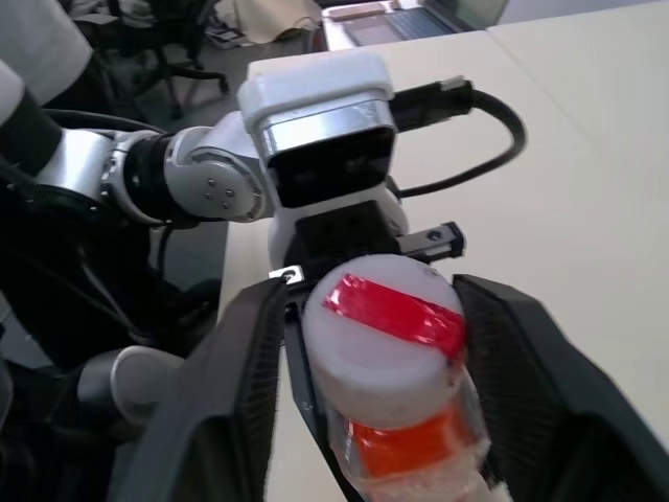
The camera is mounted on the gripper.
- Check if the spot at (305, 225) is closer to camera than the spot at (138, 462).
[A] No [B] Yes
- [A] No
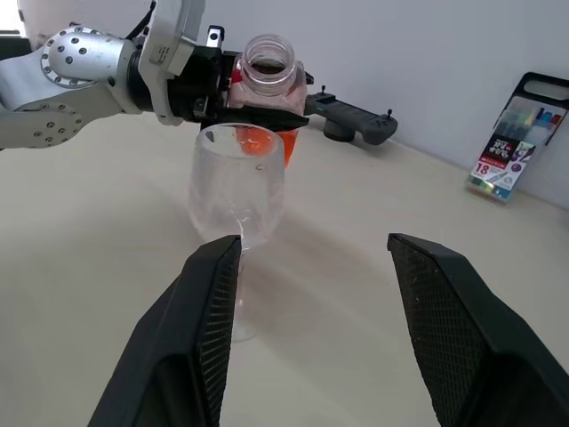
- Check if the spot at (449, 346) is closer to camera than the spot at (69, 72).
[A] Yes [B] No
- [A] Yes
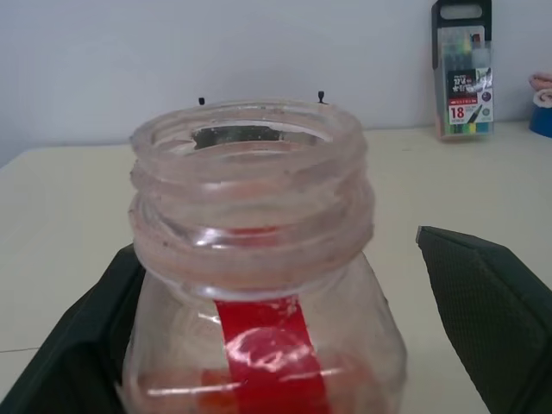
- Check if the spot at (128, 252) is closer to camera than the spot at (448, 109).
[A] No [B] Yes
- [B] Yes
